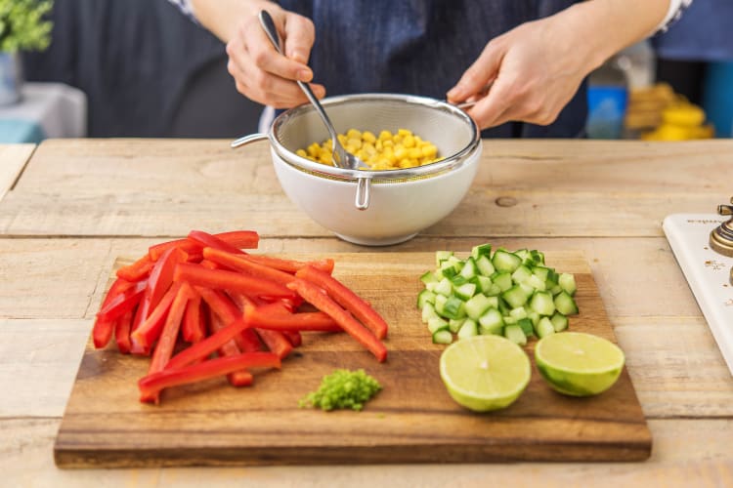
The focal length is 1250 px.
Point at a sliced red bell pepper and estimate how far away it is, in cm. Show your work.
Pixel: (204, 372)
Edges: (138, 386), (276, 355)
Size in pixels = √((276 - 138)² + (386 - 355)²) = 141 px
Real size ≈ 8.2 cm
Depth = focal length × real size / size in pixels = 1250 × 8.2 / 141 = 72.7 cm
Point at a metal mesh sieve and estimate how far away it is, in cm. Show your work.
Pixel: (376, 121)
Edges: (271, 133), (478, 131)
Size in pixels = √((478 - 271)² + (133 - 131)²) = 207 px
Real size ≈ 15.3 cm
Depth = focal length × real size / size in pixels = 1250 × 15.3 / 207 = 92.4 cm
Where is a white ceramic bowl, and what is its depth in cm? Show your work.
Pixel: (387, 187)
Edges: (276, 168), (477, 164)
Size in pixels = √((477 - 276)² + (168 - 164)²) = 201 px
Real size ≈ 13.8 cm
Depth = focal length × real size / size in pixels = 1250 × 13.8 / 201 = 85.8 cm
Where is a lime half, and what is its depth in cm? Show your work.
Pixel: (485, 372)
Edges: (441, 370), (531, 373)
Size in pixels = √((531 - 441)² + (373 - 370)²) = 90 px
Real size ≈ 5.1 cm
Depth = focal length × real size / size in pixels = 1250 × 5.1 / 90 = 70.8 cm
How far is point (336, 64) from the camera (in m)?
1.069
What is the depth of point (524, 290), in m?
0.781
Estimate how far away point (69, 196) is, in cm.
96.8
